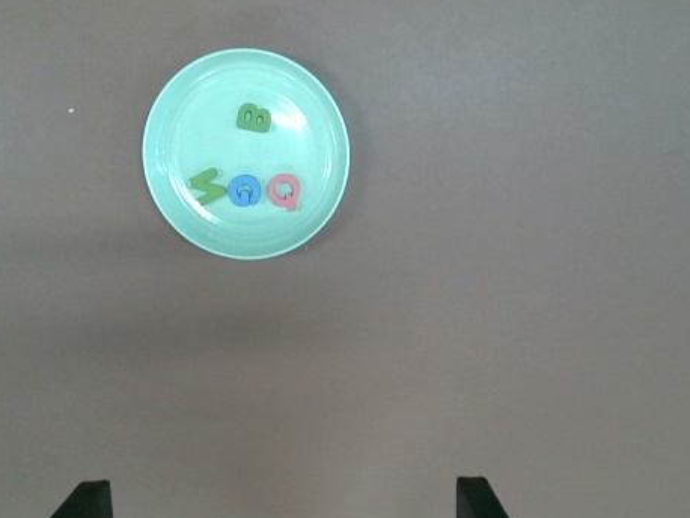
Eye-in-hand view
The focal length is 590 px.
Query: what is distance between pixel <353, 476> and pixel <519, 390>
Use m. Tell me briefly.
Result: Somewhere around 0.208 m.
Query: does pixel <519, 390> sit further than 1 m away from the lens
Yes or no?
Result: no
Query: For this image, determine the depth of pixel <353, 476>. Use m. Tell me briefly.
Result: Somewhere near 0.653 m.
Query: the depth at pixel <434, 411>? Use m. Tell me briefly.
Result: It's 0.639 m away.
